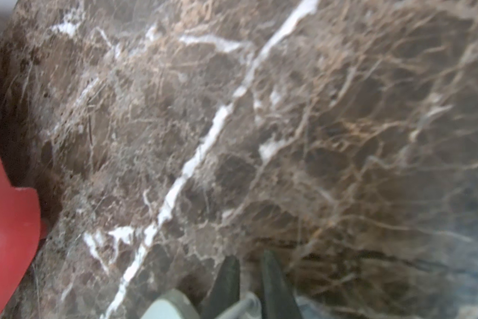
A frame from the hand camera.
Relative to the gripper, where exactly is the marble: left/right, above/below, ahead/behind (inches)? right: 0.9 inches / up: 2.4 inches / forward: 1.0 inches
